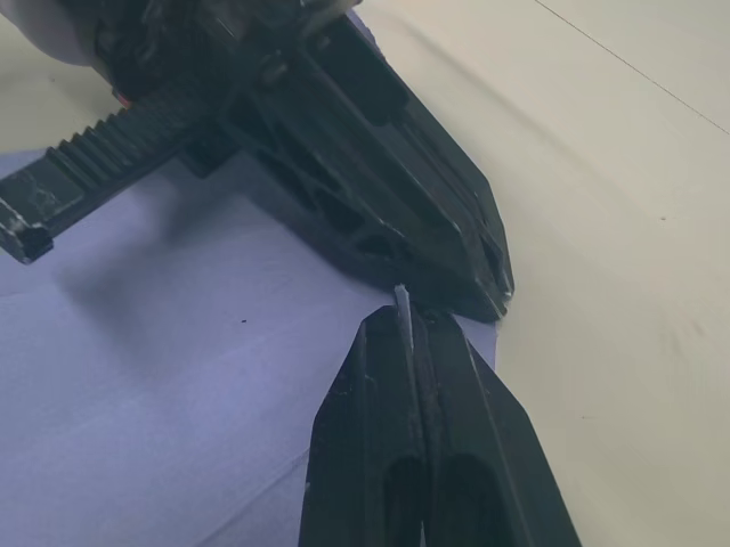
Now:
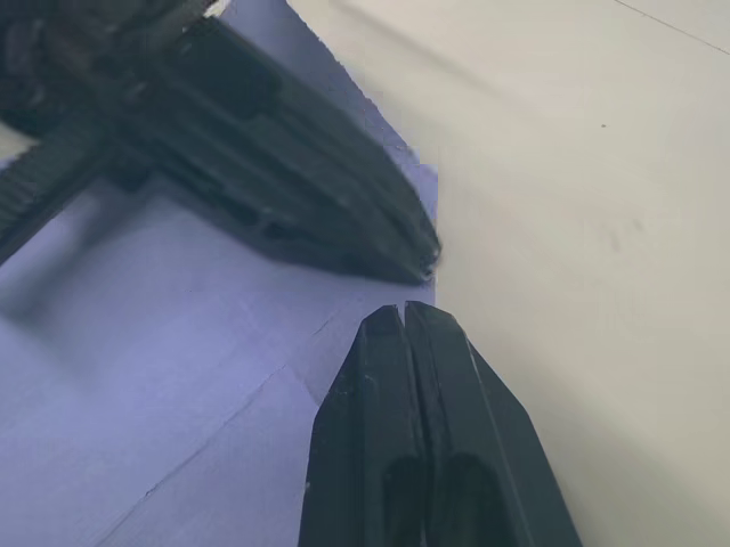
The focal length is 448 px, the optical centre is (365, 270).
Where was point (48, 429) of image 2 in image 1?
[92, 428]
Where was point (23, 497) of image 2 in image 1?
[58, 498]
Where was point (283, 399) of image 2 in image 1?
hidden
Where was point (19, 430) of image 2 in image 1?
[63, 424]
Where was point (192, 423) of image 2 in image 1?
[242, 447]
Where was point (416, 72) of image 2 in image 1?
[483, 129]
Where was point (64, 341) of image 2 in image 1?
[119, 337]
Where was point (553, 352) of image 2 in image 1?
[598, 432]
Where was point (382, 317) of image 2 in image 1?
on the gripper
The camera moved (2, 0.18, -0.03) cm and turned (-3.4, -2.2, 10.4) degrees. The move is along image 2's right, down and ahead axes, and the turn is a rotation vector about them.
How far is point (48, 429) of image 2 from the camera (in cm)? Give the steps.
Match in image 1: (92, 428)
Lens distortion: small
Without the rotation = (92, 428) rotated by (3.4, 2.2, -10.4) degrees = (149, 439)
Shift in x = 149 - 48 = 101 px
Pixels from centre = 149 - 365 = -216 px
Depth = (focal length * move right - pixels from centre * move ahead) / shift = (448 * 2 - (-216) * (-0.03)) / 101 = (896 - 6.48) / 101 = 889.52 / 101 = 8.8 cm
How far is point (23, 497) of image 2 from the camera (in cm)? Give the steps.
Match in image 1: (58, 498)
Lens distortion: small
Without the rotation = (58, 498) rotated by (3.4, 2.2, -10.4) degrees = (132, 508)
Shift in x = 132 - 23 = 109 px
Pixels from centre = 132 - 365 = -233 px
Depth = (focal length * move right - pixels from centre * move ahead) / shift = (448 * 2 - (-233) * (-0.03)) / 109 = (896 - 6.99) / 109 = 889.01 / 109 = 8.2 cm
